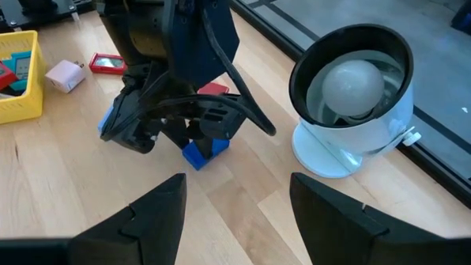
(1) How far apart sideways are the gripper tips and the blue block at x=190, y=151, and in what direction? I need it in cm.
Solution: The lateral shift required before the jaws line up with the blue block at x=190, y=151 is 4.7 cm to the left.
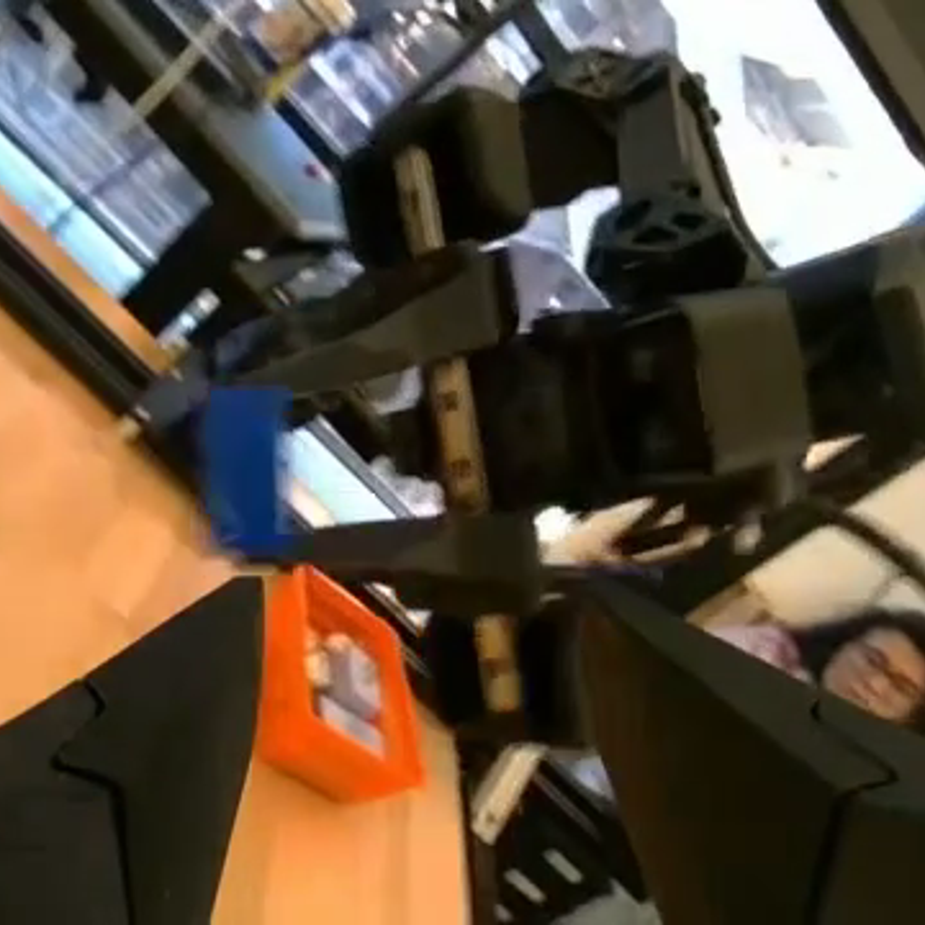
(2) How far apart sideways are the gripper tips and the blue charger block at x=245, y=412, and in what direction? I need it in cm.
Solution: The lateral shift required before the jaws line up with the blue charger block at x=245, y=412 is 3.1 cm to the left.
